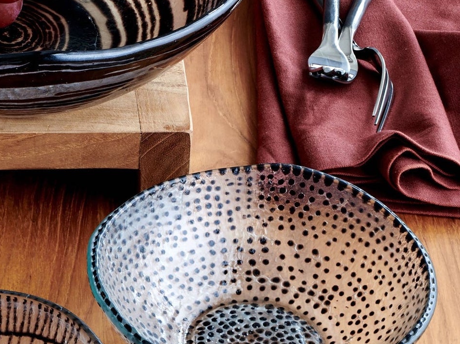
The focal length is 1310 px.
1. How far from the camera would you say the polka dot glass bowl near <262, 282> is? Measure in centimetres.
62.6
